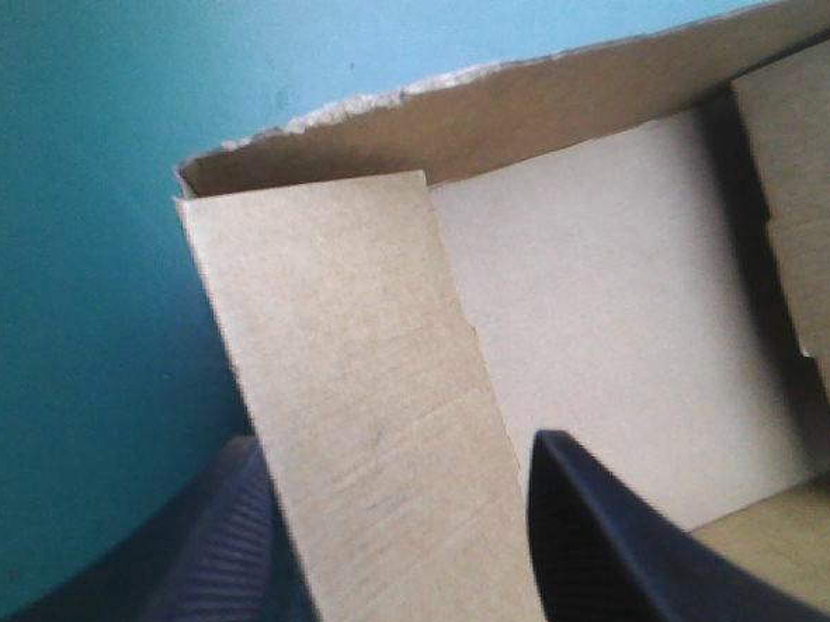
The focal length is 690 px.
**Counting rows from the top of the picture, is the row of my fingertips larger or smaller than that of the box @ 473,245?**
Larger

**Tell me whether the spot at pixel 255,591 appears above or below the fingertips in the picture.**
Below

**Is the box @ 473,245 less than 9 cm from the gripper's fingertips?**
Nope

